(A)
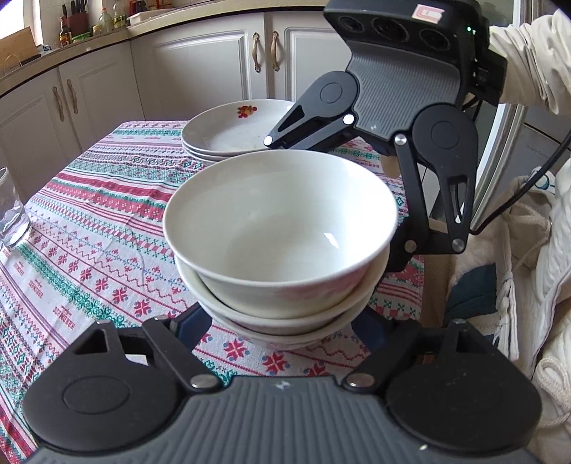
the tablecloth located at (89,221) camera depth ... 10.4 in
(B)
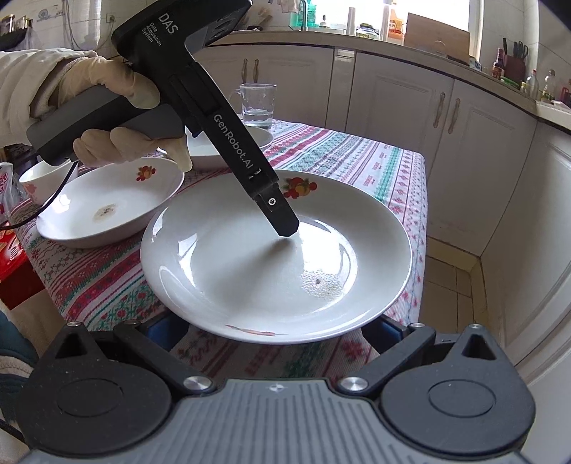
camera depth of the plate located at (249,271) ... 6.3 in
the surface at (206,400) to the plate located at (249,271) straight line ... 4.4 in
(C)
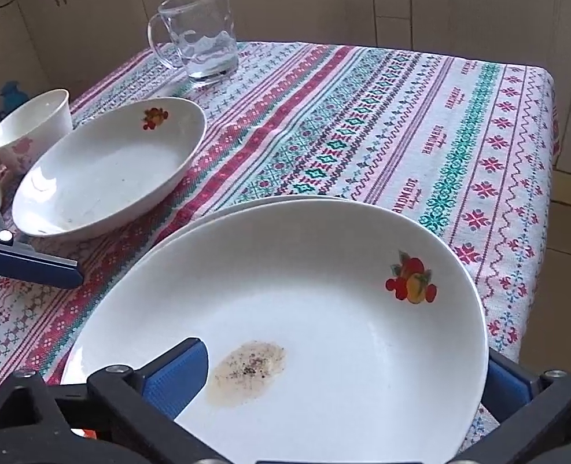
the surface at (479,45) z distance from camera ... 31.8 in
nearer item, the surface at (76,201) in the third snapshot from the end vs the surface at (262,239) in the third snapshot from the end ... the surface at (262,239) in the third snapshot from the end
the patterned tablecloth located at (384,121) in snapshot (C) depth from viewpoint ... 13.3 in
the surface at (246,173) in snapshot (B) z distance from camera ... 5.9 in
